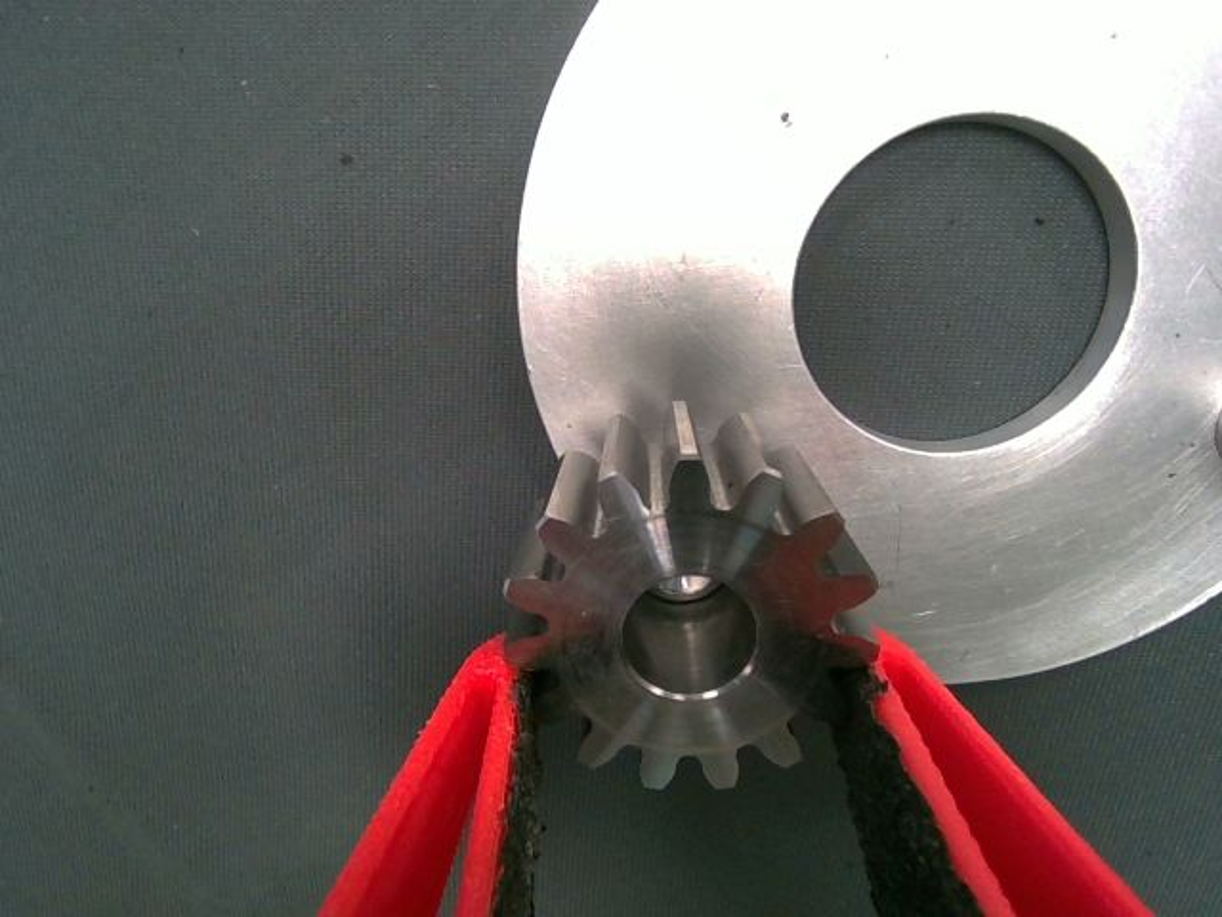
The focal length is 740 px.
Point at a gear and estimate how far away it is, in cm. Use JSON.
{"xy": [701, 629], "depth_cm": 8.8}
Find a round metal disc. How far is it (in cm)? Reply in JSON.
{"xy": [1037, 543], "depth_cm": 12.1}
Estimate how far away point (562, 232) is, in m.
0.11
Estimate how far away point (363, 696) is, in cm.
15.0
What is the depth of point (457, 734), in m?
0.07
